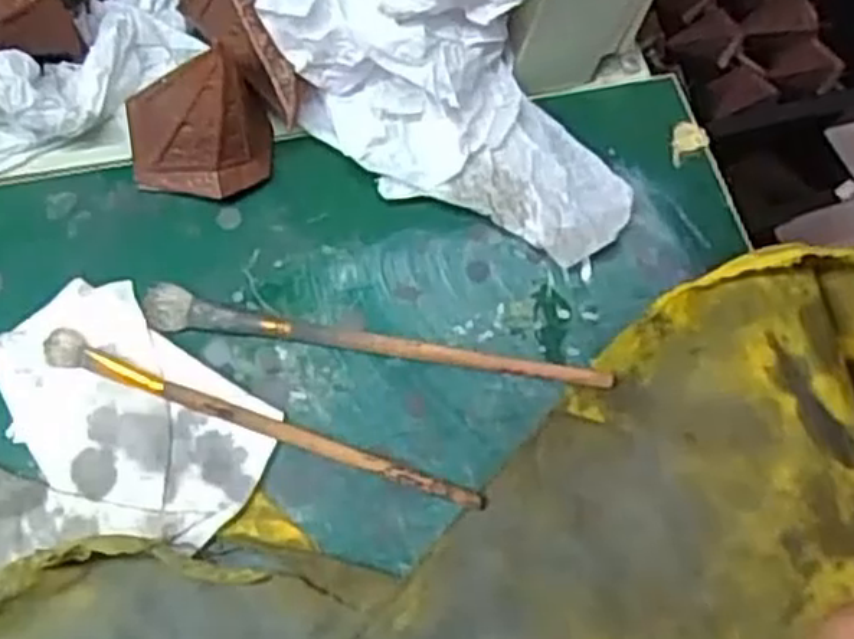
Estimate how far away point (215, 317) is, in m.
0.379
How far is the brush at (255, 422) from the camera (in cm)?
36.9
